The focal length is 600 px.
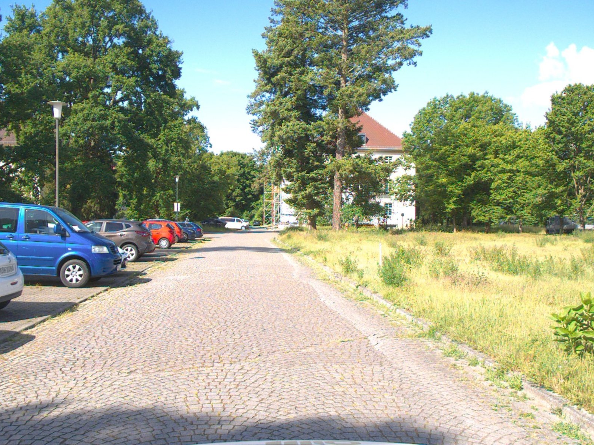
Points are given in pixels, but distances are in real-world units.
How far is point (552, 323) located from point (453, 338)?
1262mm

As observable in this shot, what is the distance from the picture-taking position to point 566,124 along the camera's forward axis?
1744 inches

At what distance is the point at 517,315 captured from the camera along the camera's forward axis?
8409 mm

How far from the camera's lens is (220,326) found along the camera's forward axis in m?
8.66

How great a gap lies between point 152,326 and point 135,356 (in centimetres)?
197

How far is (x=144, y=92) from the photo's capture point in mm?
64730

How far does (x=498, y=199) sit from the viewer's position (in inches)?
2160

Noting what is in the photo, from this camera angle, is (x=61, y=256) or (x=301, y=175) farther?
(x=301, y=175)

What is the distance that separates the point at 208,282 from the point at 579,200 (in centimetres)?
4000

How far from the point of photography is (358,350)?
24.2ft

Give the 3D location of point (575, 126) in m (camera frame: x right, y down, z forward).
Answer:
(20.46, -6.73, 44.59)

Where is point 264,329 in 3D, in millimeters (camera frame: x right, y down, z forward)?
(-457, 1441, 8476)

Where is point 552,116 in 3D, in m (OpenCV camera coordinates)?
(19.02, -7.51, 45.14)

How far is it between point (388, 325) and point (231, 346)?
9.50ft

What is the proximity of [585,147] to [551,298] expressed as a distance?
123 ft

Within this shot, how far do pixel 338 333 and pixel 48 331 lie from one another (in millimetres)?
4327

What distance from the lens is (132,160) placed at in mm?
63204

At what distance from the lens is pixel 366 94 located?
175 ft

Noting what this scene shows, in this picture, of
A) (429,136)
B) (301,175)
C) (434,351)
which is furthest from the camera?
(429,136)

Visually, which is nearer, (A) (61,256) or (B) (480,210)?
(A) (61,256)

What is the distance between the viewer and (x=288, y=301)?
11.6 metres

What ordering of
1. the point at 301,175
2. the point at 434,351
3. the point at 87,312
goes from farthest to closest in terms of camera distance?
the point at 301,175, the point at 87,312, the point at 434,351

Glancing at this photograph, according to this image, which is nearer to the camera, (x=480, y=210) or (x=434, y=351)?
(x=434, y=351)
